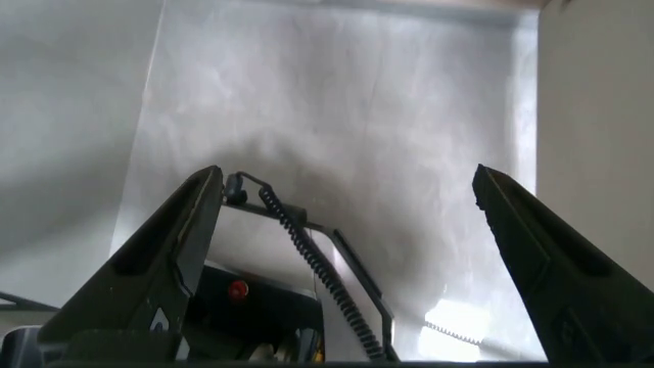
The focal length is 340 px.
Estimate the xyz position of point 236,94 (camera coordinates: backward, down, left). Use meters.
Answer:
(-0.783, -0.208, 0.210)

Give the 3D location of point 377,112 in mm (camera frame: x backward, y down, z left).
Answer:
(-725, -153, -113)

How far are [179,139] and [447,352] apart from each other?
78.2cm

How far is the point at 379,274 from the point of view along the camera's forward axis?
2.396 ft

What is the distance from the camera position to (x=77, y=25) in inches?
24.89

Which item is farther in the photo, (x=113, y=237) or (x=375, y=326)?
(x=113, y=237)

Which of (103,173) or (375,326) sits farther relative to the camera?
(103,173)

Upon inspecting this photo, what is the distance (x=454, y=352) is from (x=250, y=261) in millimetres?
487

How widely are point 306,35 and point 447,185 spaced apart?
0.46m

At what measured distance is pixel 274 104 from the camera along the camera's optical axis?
767 millimetres

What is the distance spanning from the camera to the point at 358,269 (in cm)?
50.8

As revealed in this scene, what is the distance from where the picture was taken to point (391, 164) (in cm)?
72.0

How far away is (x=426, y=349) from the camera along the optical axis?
2.336ft

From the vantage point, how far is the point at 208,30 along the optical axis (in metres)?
0.80

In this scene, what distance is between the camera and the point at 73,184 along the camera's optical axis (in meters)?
0.71

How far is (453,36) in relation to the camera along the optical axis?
68.6 cm

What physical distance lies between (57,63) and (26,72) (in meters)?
0.06

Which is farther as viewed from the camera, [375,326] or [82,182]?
[82,182]

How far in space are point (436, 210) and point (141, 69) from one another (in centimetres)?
75.9

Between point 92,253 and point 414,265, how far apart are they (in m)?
0.76

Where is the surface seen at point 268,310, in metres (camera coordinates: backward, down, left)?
(-0.517, 0.198, 0.089)
